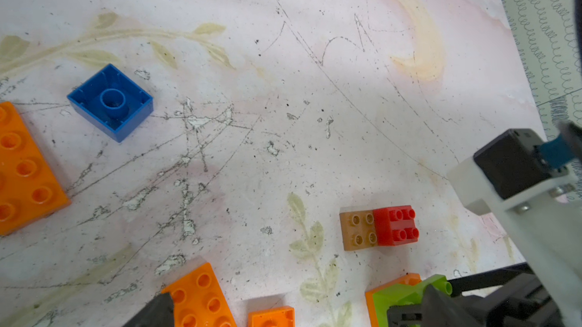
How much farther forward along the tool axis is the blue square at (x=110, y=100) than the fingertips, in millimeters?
About 102 mm along the axis.
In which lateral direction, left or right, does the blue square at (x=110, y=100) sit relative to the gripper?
Looks like left.
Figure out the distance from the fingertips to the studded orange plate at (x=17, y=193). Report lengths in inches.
Approximately 6.3 in.
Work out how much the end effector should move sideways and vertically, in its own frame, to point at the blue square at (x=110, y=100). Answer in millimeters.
Go 120 mm left and 45 mm up.
